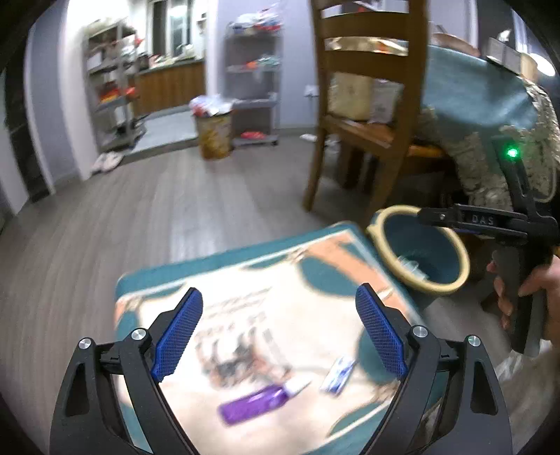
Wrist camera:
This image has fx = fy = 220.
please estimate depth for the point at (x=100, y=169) 119.2 cm
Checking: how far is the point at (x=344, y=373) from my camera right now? 24.2 cm
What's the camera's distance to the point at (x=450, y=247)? 43.2 cm
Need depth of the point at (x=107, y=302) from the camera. 51.4 cm
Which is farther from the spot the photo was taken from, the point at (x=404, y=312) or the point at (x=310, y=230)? The point at (x=310, y=230)
